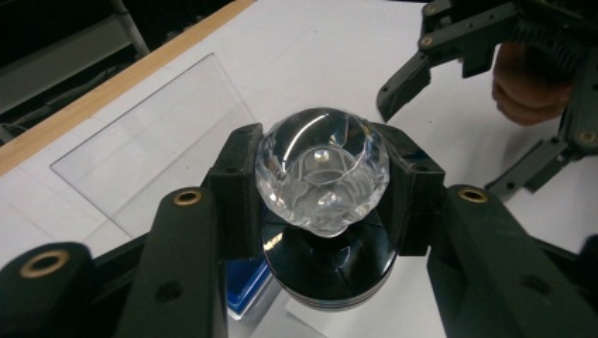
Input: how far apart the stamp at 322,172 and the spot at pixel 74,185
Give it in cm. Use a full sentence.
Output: A straight line from the stamp at 322,172 to the spot at pixel 74,185 would be 17.6 cm long.
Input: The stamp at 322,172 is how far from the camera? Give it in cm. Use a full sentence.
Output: The range from the camera to the stamp at 322,172 is 8.3 cm.
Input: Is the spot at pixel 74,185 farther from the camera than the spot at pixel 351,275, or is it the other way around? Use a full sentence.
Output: As for the spot at pixel 74,185 and the spot at pixel 351,275, the farther away is the spot at pixel 74,185.
